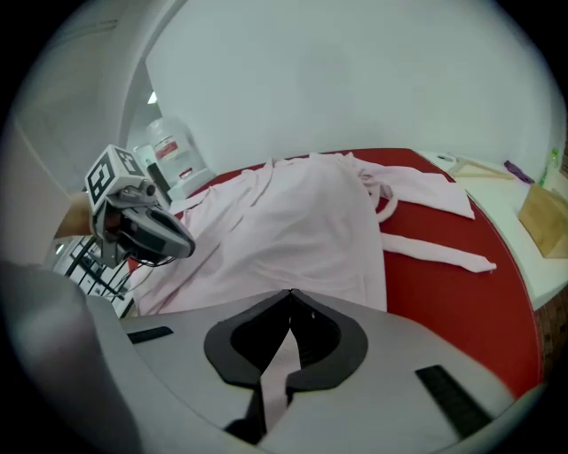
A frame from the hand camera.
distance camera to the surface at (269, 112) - 53.5 cm
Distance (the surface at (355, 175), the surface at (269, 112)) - 57.0 cm
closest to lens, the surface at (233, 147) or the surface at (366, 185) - The surface at (366, 185)
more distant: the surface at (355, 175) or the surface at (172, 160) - The surface at (172, 160)
